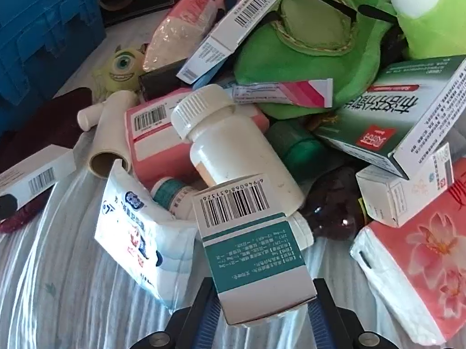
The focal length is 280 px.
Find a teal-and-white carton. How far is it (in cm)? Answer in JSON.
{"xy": [261, 276], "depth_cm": 10.0}
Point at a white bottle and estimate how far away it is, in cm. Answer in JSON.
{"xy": [230, 148], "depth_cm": 17.1}
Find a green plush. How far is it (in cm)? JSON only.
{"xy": [314, 41], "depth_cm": 21.0}
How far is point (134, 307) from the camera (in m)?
0.190
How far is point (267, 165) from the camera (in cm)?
17.6
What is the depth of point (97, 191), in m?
0.247
